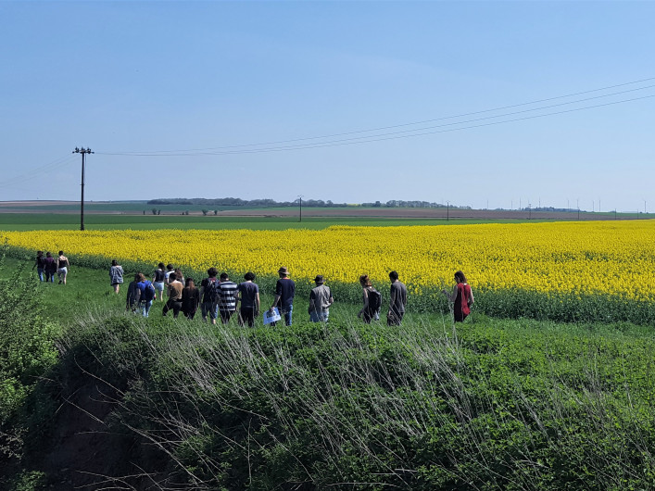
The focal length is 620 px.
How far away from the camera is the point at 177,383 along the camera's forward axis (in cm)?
1108

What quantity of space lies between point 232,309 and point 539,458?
30.4 ft

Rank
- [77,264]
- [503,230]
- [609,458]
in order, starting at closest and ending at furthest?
[609,458]
[77,264]
[503,230]

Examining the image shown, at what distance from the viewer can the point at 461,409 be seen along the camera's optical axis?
7785mm

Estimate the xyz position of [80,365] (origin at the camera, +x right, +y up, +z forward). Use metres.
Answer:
(-5.43, -2.64, 13.84)

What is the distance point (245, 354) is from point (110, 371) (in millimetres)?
3929

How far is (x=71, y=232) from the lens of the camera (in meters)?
55.9

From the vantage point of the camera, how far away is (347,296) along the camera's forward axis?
827 inches

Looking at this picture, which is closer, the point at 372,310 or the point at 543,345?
the point at 543,345

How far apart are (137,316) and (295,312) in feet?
18.3

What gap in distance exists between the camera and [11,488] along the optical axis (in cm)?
1205

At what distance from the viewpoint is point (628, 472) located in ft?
19.2

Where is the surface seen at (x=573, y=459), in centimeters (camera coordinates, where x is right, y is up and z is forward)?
(250, -218, 628)

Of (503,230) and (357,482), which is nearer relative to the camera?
(357,482)

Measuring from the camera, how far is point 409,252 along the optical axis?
34.2m

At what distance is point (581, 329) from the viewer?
50.8ft

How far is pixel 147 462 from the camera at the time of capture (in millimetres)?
10751

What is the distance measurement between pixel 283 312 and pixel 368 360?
5495 millimetres

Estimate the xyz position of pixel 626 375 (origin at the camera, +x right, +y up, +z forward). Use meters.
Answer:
(4.25, -1.85, 8.75)

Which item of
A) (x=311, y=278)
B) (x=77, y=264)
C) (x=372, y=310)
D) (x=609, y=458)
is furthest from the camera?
(x=77, y=264)

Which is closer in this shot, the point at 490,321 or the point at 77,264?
the point at 490,321

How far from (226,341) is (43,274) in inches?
843

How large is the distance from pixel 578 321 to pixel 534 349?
25.8ft
